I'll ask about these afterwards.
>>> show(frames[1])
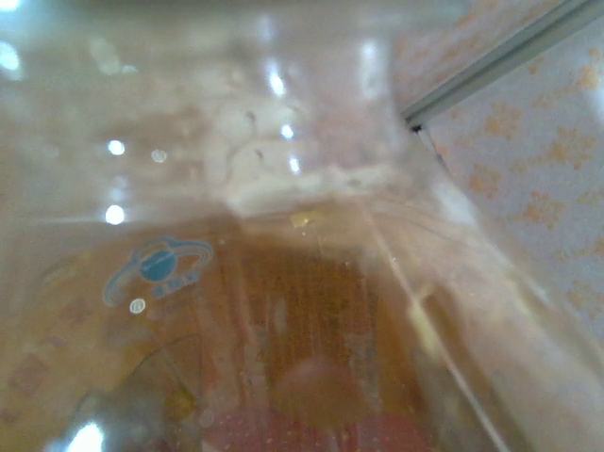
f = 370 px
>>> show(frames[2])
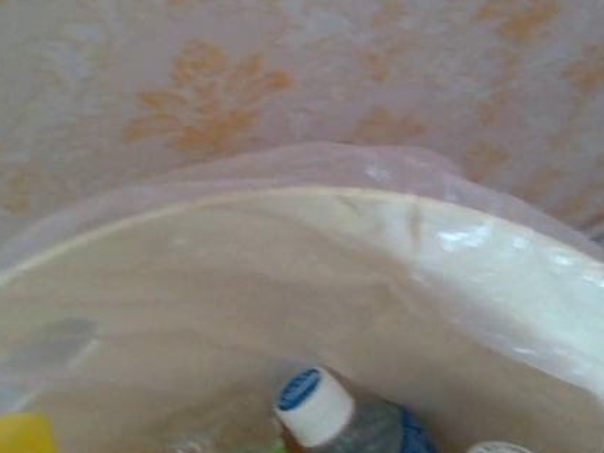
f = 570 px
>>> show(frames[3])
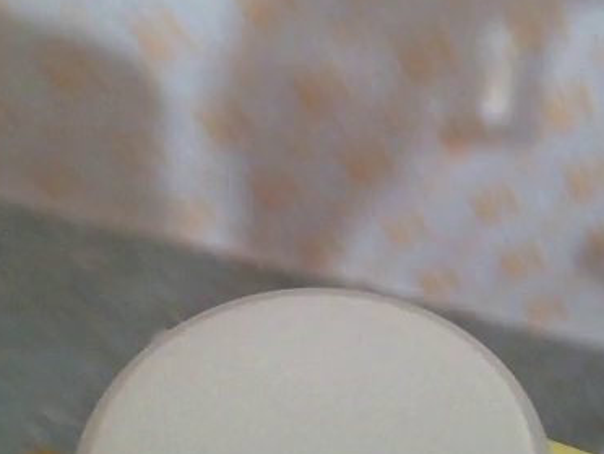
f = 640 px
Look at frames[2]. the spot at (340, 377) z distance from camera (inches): 10.2
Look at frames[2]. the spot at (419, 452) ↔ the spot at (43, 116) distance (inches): 8.1
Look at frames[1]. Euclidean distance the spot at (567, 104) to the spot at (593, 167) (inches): 3.4
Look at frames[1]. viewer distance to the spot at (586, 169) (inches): 18.9
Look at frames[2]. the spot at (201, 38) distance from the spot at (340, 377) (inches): 6.4
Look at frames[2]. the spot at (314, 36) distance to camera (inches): 7.5
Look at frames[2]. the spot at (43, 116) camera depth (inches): 6.7
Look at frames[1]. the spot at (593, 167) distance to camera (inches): 18.6
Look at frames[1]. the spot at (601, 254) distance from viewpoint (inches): 19.6
